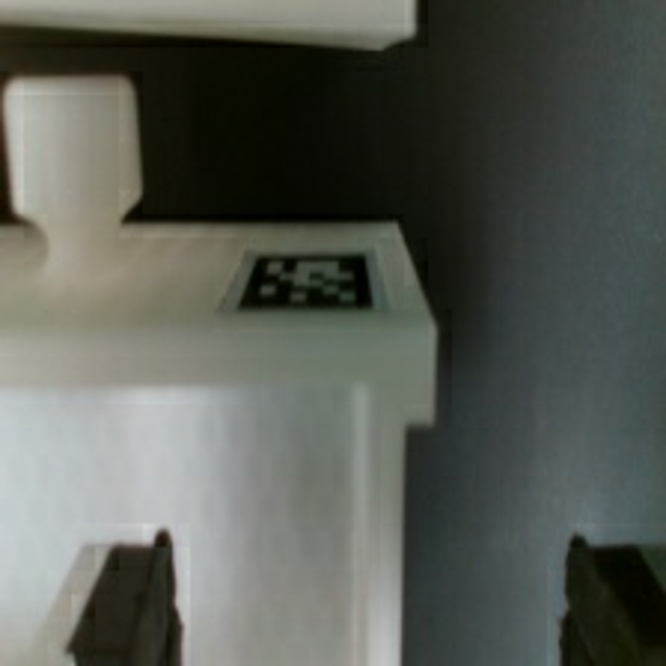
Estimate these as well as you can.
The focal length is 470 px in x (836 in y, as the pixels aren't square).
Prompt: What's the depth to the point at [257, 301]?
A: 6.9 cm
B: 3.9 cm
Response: A

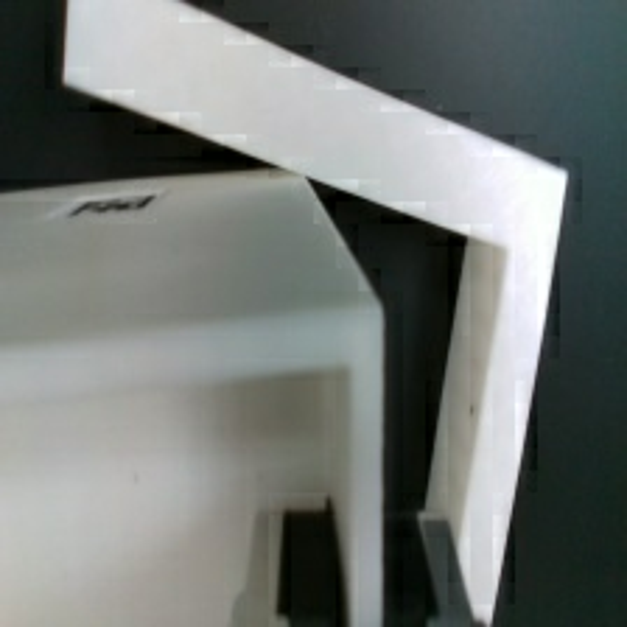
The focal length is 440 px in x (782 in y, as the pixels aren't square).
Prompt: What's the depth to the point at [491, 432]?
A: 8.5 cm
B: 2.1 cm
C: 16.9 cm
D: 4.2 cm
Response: C

